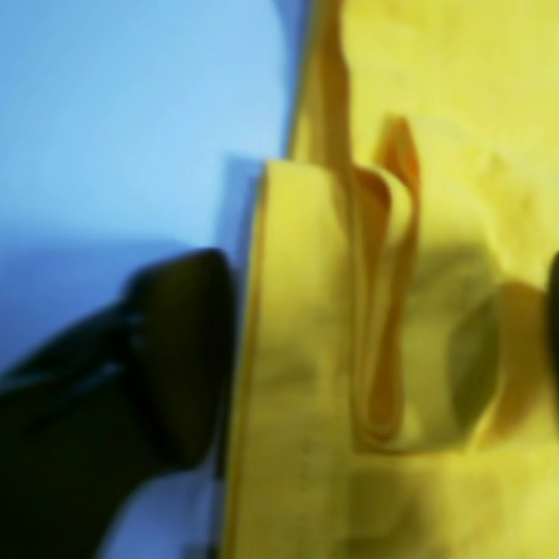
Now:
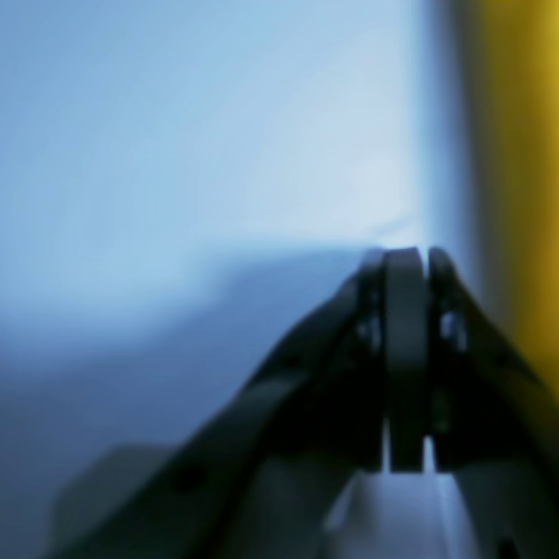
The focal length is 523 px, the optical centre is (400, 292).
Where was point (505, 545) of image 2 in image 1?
on the gripper
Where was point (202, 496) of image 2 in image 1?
on the gripper
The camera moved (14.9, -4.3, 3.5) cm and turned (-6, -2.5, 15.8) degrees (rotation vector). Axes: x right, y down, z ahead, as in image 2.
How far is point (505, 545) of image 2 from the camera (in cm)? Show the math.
In image 1: it moves with the camera, so can't triangulate
Depth ≈ 7.8 cm
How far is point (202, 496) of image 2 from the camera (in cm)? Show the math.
In image 1: it moves with the camera, so can't triangulate
Depth ≈ 6.0 cm
